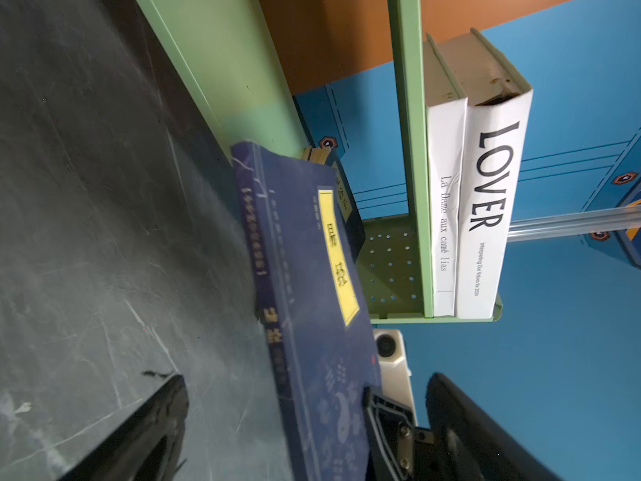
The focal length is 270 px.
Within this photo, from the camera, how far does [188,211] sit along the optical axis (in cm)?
33.1

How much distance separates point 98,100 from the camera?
241mm

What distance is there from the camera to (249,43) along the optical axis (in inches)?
10.75

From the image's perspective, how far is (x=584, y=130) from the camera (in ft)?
1.963

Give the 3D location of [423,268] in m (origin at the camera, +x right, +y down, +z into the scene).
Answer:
(0.112, 0.028, 0.303)

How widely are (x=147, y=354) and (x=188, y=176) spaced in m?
0.198

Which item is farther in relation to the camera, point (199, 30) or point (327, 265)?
point (199, 30)

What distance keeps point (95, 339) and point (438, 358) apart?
0.810 m

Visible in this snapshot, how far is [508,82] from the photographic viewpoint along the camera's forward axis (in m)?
0.190

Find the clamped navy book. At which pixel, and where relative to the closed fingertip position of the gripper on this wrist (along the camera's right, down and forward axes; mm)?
[309, 292], offset (-1, -25, 41)

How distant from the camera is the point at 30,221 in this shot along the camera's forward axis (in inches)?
7.35

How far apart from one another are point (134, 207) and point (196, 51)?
155 mm

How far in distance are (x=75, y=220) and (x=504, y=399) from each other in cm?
91.5

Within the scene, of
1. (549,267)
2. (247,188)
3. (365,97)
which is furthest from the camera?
(549,267)

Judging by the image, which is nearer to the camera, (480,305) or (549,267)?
(480,305)

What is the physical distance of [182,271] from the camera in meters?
0.312

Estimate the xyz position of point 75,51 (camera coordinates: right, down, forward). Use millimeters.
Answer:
(-217, -157, 226)

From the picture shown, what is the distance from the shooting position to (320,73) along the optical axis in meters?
0.507
